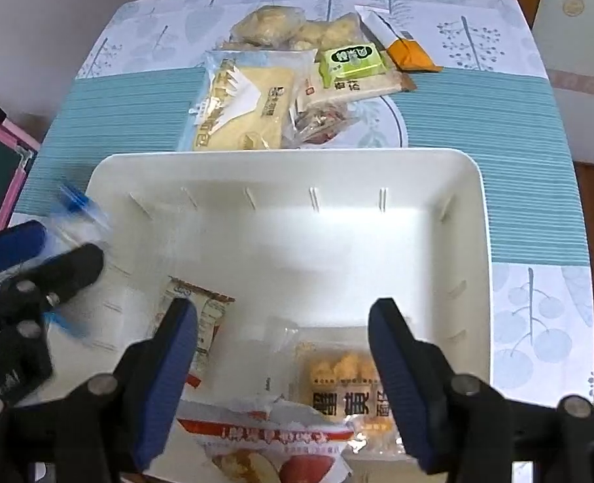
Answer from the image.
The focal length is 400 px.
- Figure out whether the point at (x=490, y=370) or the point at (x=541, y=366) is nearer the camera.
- the point at (x=490, y=370)
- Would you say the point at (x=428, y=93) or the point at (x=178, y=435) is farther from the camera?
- the point at (x=428, y=93)
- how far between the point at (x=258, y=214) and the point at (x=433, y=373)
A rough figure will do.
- 30 cm
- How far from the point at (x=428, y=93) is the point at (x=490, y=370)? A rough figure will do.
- 30 cm
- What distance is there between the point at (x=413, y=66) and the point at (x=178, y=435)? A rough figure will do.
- 43 cm
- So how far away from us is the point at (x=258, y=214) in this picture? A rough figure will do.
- 37 cm
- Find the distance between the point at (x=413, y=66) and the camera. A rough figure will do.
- 39 cm
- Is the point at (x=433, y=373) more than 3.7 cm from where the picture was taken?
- yes
